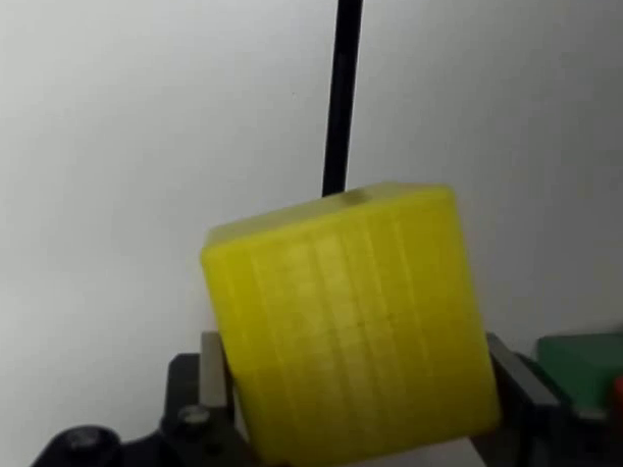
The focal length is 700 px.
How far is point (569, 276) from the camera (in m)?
0.269
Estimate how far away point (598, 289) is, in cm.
26.9
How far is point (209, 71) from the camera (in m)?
0.272
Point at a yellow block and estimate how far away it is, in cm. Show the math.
Pixel: (338, 276)
Opposite edges: (227, 356), (474, 297)
Span in pixels = sqrt((474 - 227)**2 + (356 - 297)**2) = 254 px
Actual span ~ 5.2 cm
Depth = focal length * actual span / span in pixels = 700 * 5.2 / 254 = 14.3 cm
